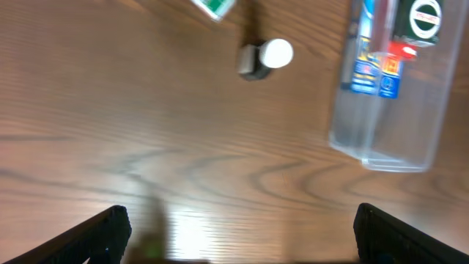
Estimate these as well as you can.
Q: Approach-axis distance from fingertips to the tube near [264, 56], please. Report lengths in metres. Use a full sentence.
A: The gripper's remaining advance to be level with the tube near [264, 56] is 0.208 metres.
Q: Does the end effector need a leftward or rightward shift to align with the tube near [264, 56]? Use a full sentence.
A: Compared with the jaws, the tube near [264, 56] is off to the right.
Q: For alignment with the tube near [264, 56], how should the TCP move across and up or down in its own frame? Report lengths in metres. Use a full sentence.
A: The sideways and vertical offset from the gripper's axis to the tube near [264, 56] is 0.033 metres to the right and 0.030 metres up.
